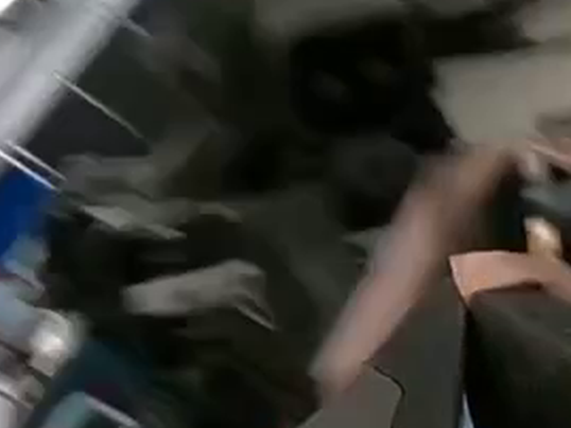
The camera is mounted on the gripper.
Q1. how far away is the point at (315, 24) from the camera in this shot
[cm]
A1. Maybe 21.7 centimeters.

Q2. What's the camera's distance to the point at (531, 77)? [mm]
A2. It's 2978 millimeters away.

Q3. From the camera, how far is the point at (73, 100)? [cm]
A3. About 474.8 centimeters.

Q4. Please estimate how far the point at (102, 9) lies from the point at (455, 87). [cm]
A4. 239.4 centimeters

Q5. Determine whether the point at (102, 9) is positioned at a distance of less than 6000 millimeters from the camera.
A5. Yes

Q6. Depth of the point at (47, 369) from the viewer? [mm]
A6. I'd say 2470 millimeters.

